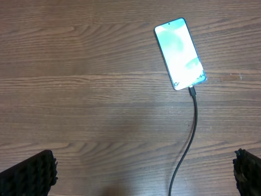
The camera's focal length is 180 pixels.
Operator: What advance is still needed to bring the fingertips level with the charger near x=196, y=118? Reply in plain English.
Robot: Ignoring sideways offset, the charger near x=196, y=118 is ahead of the fingertips along the gripper's pointing direction by 266 millimetres.
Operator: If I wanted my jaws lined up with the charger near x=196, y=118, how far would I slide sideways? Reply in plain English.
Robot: The side offset from the fingertips to the charger near x=196, y=118 works out to 125 millimetres right.
